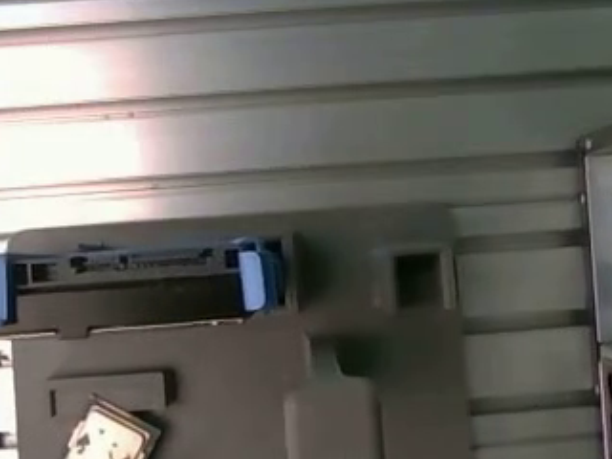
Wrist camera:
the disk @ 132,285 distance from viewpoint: 8.7 inches.
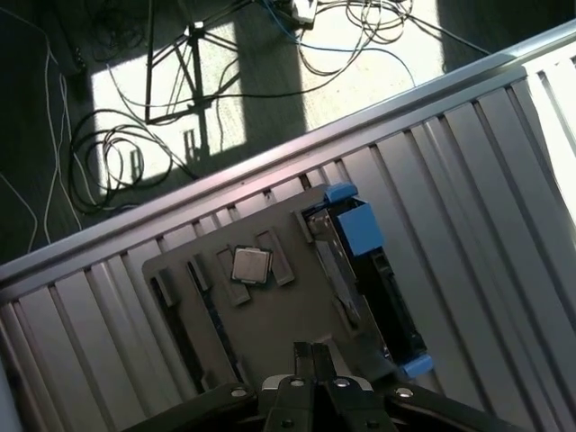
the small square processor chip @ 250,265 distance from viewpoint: 13.5 inches.
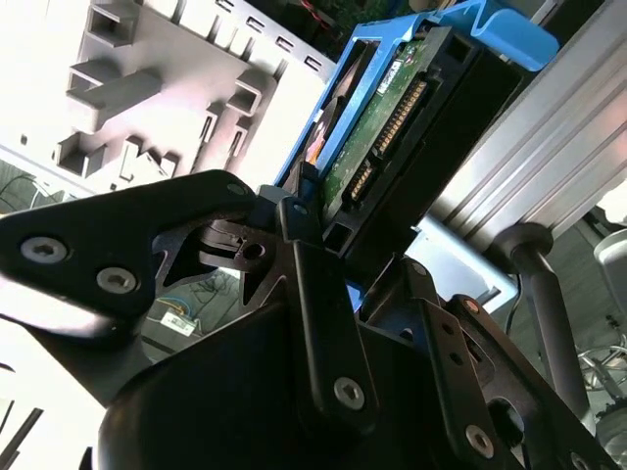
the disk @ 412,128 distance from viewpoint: 4.5 inches.
